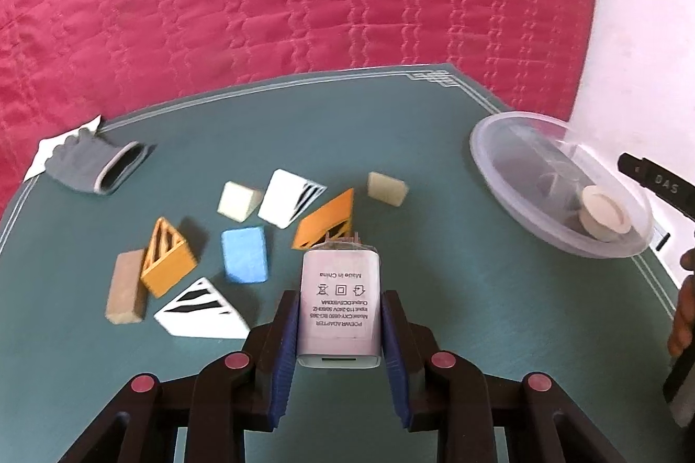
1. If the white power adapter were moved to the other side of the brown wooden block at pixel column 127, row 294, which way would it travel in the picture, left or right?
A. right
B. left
B
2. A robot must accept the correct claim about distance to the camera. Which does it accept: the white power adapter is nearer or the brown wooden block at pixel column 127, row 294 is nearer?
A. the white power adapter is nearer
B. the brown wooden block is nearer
A
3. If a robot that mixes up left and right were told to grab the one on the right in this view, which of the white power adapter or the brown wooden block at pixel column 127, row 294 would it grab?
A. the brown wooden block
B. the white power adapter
A
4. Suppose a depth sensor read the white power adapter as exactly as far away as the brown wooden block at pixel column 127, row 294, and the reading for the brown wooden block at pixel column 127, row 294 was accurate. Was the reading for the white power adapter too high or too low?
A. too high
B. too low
A
